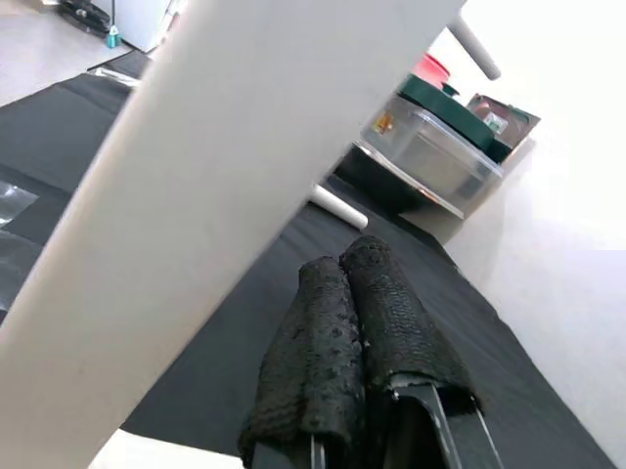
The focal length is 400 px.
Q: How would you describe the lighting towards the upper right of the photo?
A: The upper right of the photo is very bright and appears overexposed.
Q: Under 200 cm from the camera, the green lid @ (445, 107)?
A: yes
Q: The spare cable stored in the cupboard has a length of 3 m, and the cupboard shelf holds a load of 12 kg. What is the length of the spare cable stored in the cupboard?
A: 3 m
Q: How far do you reckon the surface at (567, 246) is from the surface at (514, 415)?
A: I'd say 40.3 cm.
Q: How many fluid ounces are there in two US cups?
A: 16 US fluid ounces
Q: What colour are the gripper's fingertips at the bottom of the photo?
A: Black
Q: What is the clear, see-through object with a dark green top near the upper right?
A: A plastic container with a lid
Q: Calculate the distance from the surface at (190, 303) to the green lid @ (445, 107).
A: I'd say 89.4 cm.
Q: What's the depth to the surface at (359, 46)?
A: It's 7.3 cm away.
